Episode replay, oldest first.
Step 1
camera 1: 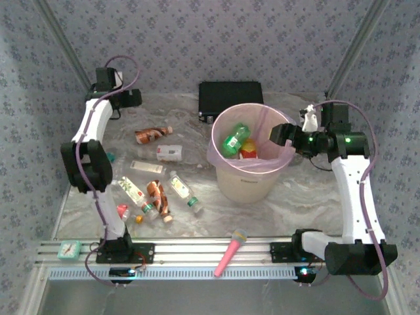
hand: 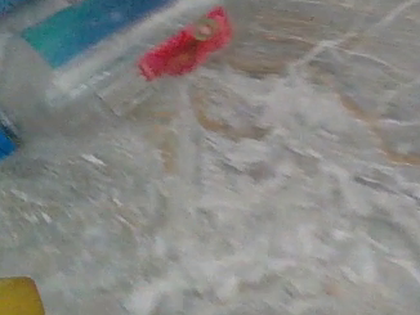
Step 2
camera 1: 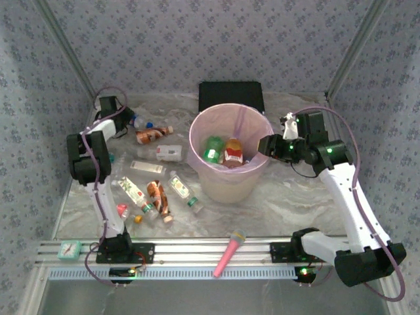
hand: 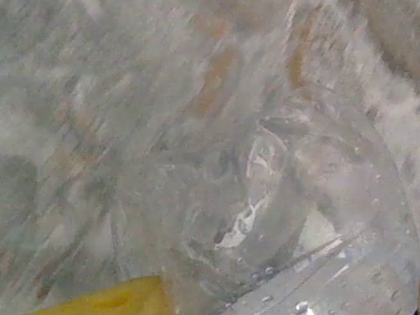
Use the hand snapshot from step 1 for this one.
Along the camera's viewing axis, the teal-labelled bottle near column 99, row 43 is 10 in out.
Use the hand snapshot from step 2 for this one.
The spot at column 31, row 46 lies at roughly 5 in from the camera.
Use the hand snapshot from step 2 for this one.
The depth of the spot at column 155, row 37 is 5 in.
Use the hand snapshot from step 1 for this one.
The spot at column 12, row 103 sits 10 in from the camera.
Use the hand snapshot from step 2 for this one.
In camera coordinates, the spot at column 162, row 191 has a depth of 5 in.
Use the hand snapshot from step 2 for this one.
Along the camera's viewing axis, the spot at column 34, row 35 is 5 in out.
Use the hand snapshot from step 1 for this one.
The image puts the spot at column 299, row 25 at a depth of 12 in.
